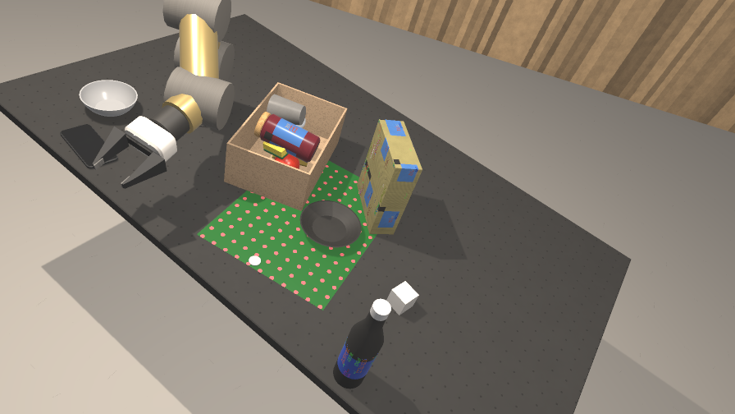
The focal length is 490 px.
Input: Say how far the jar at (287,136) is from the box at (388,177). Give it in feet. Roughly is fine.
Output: Best guess: 1 ft.
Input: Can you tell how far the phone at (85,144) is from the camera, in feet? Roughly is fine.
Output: It's 4 ft away.
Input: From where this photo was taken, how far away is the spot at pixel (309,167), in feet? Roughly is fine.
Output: About 4 ft from the camera.
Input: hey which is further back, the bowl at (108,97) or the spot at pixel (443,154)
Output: It would be the spot at pixel (443,154).
